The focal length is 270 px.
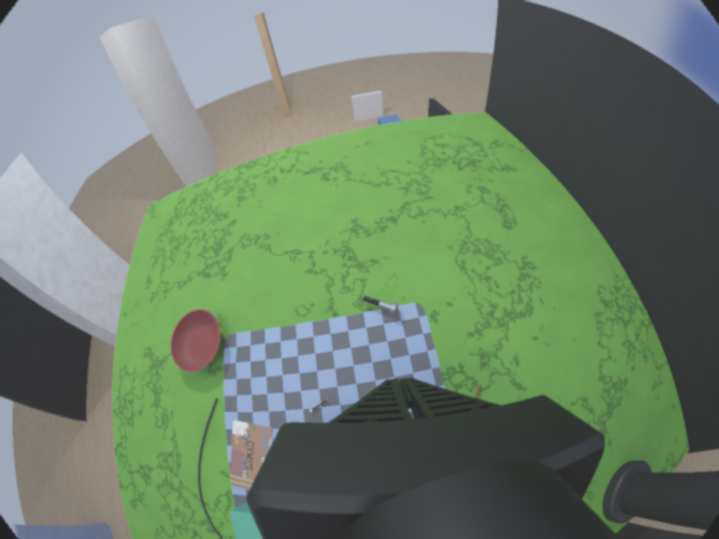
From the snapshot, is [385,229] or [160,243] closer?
[385,229]

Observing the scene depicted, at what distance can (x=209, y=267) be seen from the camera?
0.393 meters

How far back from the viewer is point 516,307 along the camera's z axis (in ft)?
0.997

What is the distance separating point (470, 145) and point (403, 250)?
30.6cm

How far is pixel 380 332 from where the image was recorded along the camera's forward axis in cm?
31.0

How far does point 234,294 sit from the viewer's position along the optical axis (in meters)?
0.361

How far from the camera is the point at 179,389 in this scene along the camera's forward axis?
292 mm

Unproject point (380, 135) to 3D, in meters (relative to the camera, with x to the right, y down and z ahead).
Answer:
(0.044, -0.285, 0.525)

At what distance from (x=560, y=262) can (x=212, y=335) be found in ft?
1.673

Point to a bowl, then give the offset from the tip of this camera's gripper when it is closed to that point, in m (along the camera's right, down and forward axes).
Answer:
(194, 340), offset (-0.253, 0.042, 0.192)

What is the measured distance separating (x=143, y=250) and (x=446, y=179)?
618 millimetres

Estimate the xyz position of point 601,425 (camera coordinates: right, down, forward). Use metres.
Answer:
(0.305, 0.196, 0.201)

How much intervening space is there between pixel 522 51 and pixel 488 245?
1.408 ft

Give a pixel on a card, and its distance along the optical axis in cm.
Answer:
(248, 451), 24.6 cm

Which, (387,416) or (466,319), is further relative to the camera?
(466,319)

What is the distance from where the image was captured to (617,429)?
19.0cm

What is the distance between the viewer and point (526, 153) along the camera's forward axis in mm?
461

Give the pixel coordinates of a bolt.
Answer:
(382, 304)

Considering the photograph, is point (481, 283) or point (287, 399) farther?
point (481, 283)

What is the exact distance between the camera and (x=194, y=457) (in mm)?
242
